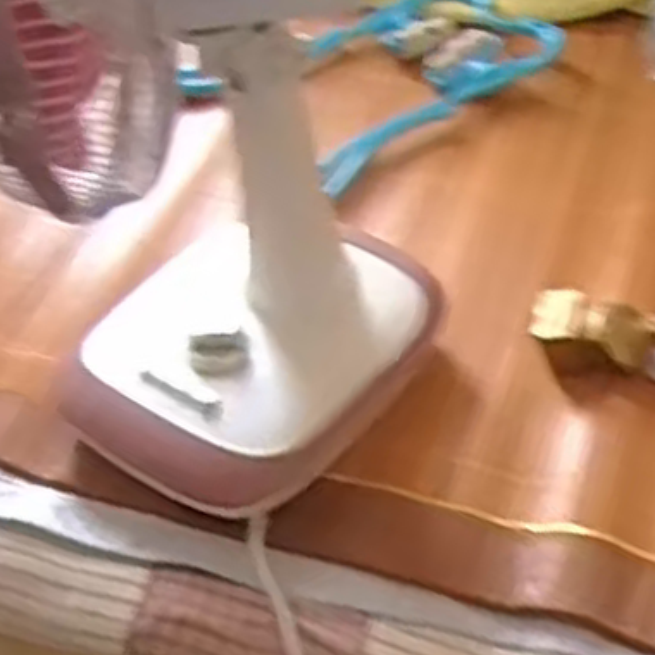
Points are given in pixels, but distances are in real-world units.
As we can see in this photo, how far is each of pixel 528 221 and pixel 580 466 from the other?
0.856 feet

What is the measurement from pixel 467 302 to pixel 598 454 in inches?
6.49

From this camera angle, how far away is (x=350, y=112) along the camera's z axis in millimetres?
1201

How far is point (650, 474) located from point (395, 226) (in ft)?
1.012

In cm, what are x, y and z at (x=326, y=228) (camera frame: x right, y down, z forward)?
(-0.1, -6.9, 81.2)

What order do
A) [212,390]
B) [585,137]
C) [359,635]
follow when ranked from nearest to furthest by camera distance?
1. [359,635]
2. [212,390]
3. [585,137]

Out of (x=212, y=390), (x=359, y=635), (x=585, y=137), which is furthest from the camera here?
(x=585, y=137)

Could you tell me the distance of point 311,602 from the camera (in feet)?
2.380

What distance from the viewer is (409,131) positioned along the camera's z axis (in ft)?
3.529

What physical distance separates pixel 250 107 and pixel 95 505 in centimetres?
28.8

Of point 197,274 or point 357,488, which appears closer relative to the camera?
point 357,488

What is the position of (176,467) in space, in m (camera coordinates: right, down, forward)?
(-0.097, 0.089, 0.764)

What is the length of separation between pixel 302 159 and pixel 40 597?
322 millimetres

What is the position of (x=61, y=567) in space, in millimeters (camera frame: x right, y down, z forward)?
(-168, 150, 758)

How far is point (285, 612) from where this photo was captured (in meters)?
0.726

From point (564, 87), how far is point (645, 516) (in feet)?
1.650

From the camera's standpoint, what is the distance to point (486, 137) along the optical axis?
1073mm

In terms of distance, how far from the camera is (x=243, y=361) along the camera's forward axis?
0.800m

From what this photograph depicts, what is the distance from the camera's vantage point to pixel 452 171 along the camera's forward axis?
103.7 cm

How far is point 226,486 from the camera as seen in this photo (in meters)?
0.760

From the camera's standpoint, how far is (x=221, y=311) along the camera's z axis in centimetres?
82.7

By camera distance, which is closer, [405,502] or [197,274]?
[405,502]
